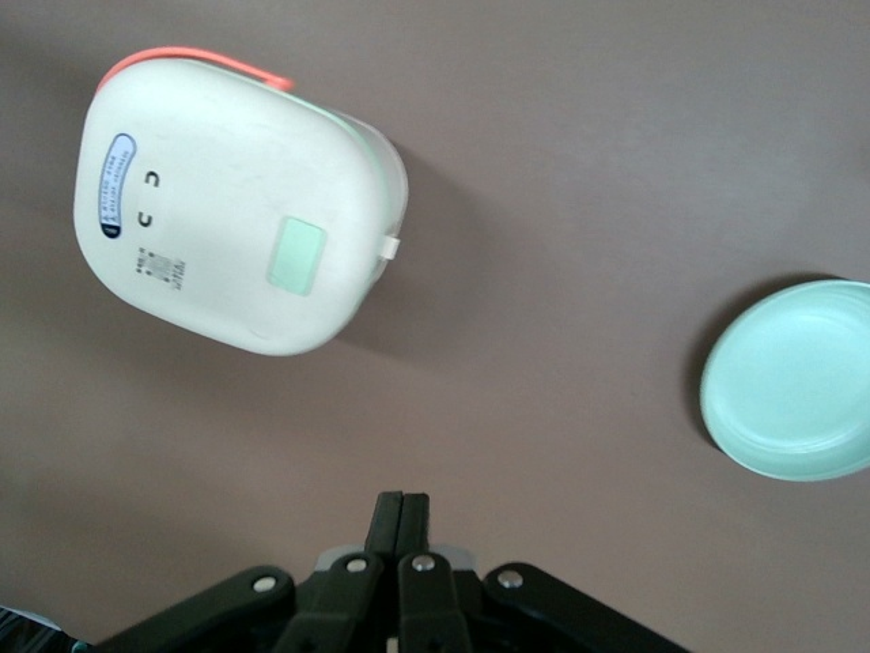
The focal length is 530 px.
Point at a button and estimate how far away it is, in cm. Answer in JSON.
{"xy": [297, 256], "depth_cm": 32.0}
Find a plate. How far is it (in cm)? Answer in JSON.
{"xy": [795, 381], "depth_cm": 48.7}
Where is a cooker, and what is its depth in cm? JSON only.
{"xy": [233, 218], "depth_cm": 31.4}
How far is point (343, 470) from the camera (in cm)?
57.4
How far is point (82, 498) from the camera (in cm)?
62.0
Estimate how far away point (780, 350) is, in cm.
47.9
